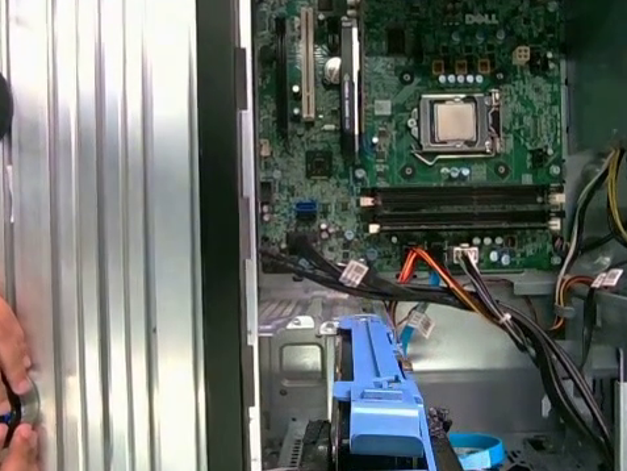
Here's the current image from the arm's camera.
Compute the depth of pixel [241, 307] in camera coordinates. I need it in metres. 0.265 metres.
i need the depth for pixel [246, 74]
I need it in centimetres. 26.9 centimetres.
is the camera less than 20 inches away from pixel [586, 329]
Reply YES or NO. YES.
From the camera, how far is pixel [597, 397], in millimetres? 409 millimetres.
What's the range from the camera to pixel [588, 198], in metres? 0.397 metres.
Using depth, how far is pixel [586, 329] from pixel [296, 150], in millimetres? 250 millimetres.
